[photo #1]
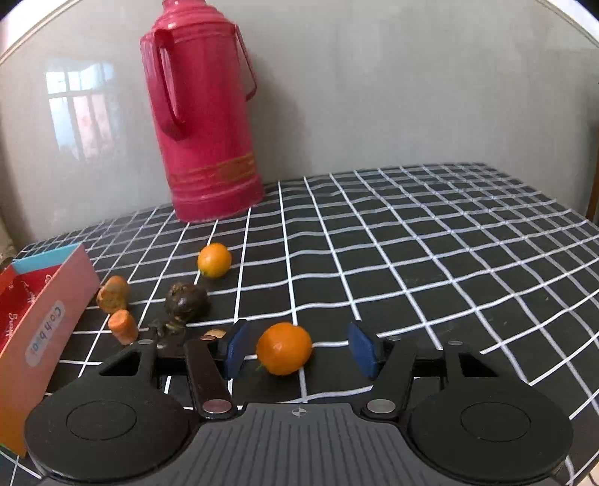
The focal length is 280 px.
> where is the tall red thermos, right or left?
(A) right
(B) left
B
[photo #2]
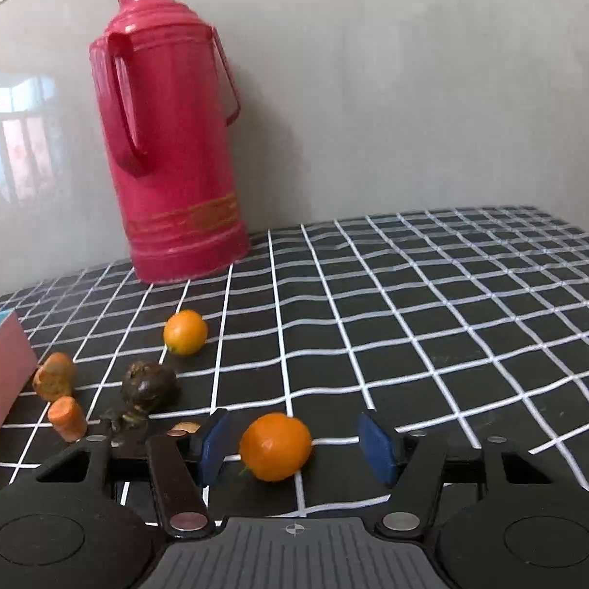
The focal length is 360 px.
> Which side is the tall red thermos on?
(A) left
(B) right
A
